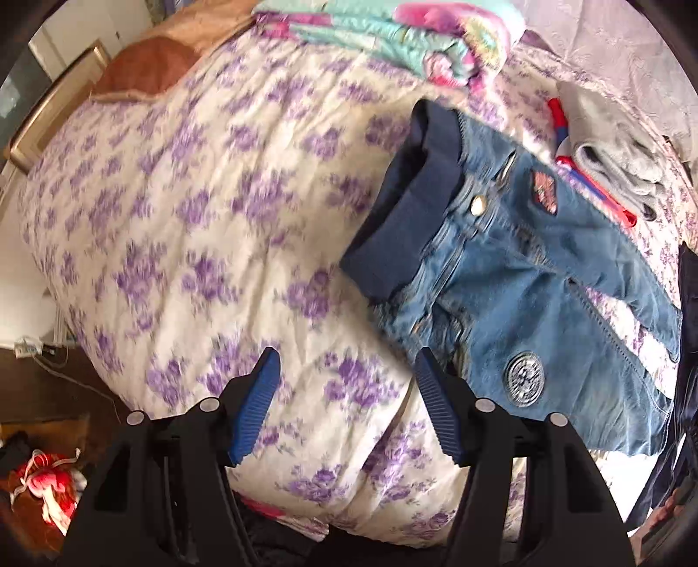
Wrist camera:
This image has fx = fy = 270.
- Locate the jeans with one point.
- 515,279
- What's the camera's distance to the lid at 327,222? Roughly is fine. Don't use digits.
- not in frame
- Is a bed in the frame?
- yep
